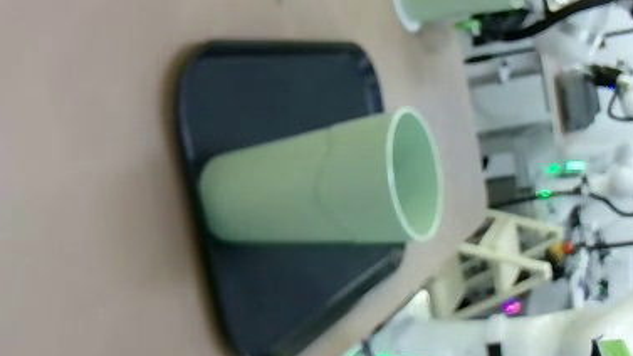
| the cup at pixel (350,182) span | 17.1 cm |
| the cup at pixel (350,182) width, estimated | 7.3 cm |
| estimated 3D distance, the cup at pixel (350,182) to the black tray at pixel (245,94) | 17.7 cm |
